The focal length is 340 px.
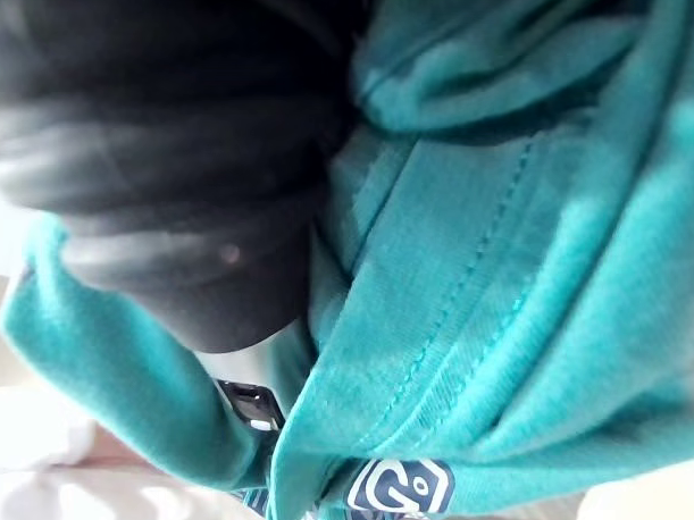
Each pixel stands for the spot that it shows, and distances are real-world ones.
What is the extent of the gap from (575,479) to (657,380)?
31 millimetres

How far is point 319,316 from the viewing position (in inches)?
2.68

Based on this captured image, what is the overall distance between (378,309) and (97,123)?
51 mm

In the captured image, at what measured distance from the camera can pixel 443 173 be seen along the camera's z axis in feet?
0.19

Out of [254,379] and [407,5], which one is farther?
[254,379]

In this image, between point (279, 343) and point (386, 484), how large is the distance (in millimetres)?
54

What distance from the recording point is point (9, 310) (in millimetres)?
69

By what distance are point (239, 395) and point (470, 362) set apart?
0.174ft

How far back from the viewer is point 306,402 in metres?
0.07

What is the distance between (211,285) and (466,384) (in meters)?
0.05

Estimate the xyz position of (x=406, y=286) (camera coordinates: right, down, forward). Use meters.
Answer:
(0.011, 0.005, 0.061)

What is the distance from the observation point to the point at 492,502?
3.28 inches

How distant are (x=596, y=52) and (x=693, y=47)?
0.040ft

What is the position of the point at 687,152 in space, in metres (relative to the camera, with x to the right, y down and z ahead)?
(0.047, -0.015, 0.048)

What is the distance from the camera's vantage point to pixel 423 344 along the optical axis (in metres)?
0.06

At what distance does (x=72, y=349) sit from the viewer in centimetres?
7.3

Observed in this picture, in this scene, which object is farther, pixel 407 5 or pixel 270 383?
pixel 270 383

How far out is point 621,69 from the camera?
5.0 centimetres

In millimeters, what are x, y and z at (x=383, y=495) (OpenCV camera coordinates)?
(10, 64, 92)

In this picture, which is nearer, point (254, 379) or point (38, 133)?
point (38, 133)

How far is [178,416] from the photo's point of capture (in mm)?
85
